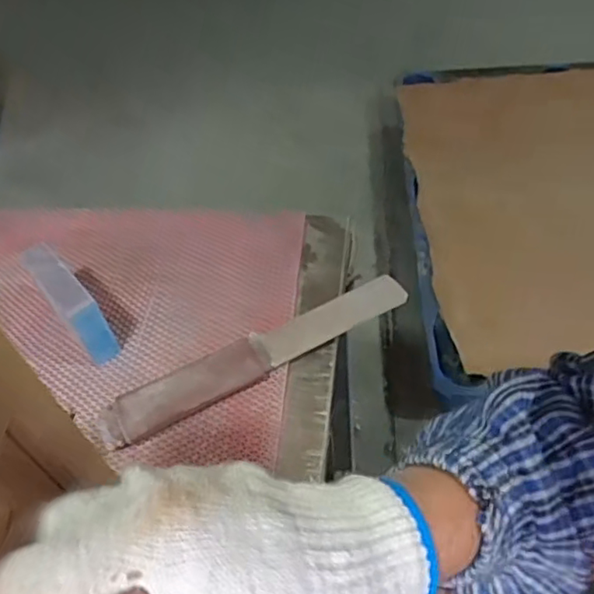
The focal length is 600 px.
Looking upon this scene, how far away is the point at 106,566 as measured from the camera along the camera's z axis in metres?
0.17

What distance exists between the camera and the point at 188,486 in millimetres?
191

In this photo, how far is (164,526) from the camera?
17.5cm

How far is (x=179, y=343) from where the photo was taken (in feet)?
1.75

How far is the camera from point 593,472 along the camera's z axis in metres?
0.23

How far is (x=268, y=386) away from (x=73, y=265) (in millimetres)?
248

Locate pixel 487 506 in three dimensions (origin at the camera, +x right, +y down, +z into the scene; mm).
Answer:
(69, 76, 216)

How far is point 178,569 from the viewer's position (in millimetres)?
171

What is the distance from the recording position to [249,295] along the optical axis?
0.56 m

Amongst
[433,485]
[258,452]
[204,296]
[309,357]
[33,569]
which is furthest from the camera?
[204,296]

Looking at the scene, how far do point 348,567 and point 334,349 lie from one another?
333 millimetres

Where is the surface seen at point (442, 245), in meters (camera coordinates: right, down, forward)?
(0.423, -0.150, 1.732)

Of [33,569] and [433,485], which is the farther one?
[433,485]

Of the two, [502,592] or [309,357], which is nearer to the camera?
[502,592]

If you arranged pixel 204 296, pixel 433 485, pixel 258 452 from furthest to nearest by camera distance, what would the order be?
pixel 204 296, pixel 258 452, pixel 433 485

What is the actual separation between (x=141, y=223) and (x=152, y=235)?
0.03m

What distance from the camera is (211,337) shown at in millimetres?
533

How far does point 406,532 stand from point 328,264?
400mm

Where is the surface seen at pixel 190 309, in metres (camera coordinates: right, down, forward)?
(-0.099, 0.011, 0.557)

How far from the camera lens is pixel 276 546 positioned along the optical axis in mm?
178

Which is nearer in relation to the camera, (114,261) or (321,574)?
(321,574)

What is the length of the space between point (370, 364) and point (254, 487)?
1180 millimetres

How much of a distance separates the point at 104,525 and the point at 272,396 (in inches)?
11.99
